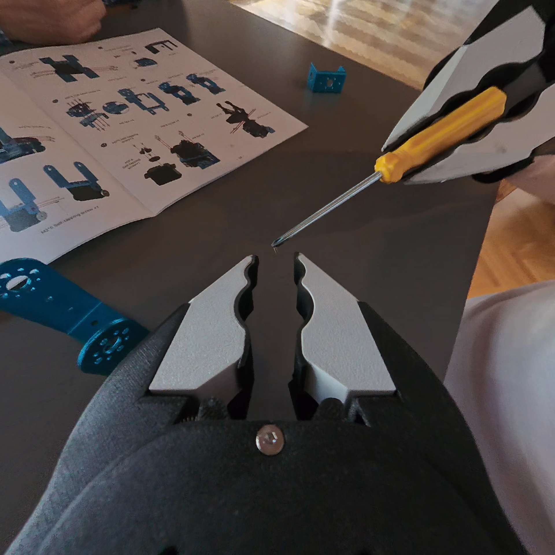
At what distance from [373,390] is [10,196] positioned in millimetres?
259

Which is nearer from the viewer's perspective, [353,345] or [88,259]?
[353,345]

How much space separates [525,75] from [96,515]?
0.268 meters

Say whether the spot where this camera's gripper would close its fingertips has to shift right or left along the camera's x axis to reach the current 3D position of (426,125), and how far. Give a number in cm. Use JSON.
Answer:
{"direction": "right", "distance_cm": 8.4}

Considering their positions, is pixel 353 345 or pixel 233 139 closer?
pixel 353 345

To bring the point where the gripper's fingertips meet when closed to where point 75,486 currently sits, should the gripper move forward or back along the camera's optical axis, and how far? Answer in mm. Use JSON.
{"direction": "back", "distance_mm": 106}

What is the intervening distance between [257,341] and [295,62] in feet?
1.378

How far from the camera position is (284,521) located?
40 millimetres

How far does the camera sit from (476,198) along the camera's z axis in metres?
0.260

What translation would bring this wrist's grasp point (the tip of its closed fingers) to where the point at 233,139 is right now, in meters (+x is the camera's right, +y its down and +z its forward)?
(-0.047, -0.134, 0.097)

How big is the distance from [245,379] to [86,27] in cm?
45.0

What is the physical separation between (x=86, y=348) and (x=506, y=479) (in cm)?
26.7

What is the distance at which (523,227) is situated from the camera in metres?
1.947

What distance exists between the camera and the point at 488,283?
162.0 cm

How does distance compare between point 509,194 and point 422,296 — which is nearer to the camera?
point 422,296

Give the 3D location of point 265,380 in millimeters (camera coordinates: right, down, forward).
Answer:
(-8, 66, 148)

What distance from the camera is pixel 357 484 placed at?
44mm

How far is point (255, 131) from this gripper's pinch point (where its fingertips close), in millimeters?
188

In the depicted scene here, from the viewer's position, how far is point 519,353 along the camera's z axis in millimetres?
179

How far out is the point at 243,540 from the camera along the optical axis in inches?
1.50

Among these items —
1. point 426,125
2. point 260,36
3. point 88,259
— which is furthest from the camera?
point 260,36

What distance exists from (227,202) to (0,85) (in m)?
0.255

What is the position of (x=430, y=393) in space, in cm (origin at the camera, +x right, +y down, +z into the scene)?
(4.1, 3.1, 6.2)

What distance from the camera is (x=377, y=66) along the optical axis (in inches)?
114.31

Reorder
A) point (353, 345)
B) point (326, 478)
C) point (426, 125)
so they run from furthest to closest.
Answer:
1. point (426, 125)
2. point (353, 345)
3. point (326, 478)

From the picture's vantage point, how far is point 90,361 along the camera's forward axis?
0.300ft

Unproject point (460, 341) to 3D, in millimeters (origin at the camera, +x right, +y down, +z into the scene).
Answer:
(177, 62, 224)
